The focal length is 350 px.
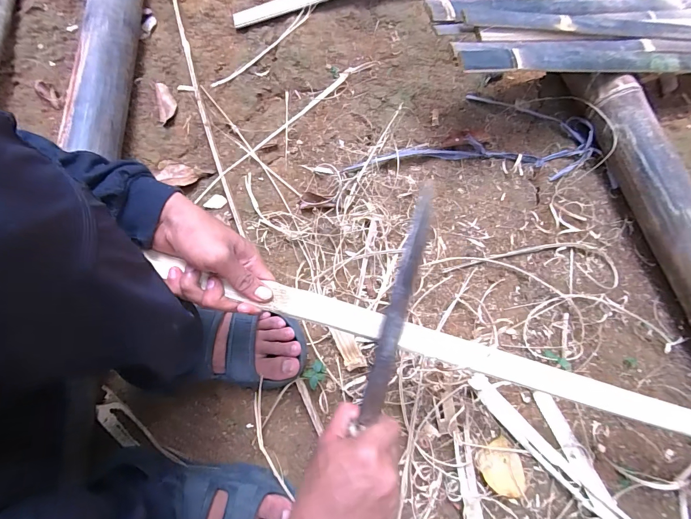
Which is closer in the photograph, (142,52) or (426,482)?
(426,482)

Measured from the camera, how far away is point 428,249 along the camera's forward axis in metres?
0.558

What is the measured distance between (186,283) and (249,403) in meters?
0.245

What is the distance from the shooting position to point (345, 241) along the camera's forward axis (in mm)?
563

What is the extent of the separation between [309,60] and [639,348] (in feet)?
2.420

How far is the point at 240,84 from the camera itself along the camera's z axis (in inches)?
26.46

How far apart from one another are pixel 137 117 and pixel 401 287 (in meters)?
0.609

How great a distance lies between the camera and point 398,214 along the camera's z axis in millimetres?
581

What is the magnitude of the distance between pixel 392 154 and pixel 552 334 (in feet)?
1.242

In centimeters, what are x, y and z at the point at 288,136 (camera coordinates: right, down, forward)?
(-10.4, -22.2, 63.6)

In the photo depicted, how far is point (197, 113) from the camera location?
651 mm

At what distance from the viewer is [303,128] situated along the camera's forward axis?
64.1 centimetres

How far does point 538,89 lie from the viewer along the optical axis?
26.03 inches

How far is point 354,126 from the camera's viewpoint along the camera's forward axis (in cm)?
64.1

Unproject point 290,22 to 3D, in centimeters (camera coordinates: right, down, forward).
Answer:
(-10.9, -47.2, 70.0)

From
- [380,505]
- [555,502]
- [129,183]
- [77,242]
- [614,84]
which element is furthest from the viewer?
[614,84]

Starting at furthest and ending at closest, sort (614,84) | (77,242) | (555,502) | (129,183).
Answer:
(614,84) > (555,502) > (129,183) > (77,242)

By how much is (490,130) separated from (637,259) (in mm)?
317

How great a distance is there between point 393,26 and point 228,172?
0.445m

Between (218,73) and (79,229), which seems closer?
(79,229)

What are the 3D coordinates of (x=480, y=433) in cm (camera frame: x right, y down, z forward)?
(18.8, 24.2, 48.8)

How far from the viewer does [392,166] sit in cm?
60.5

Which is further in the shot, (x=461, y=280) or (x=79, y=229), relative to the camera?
(x=461, y=280)
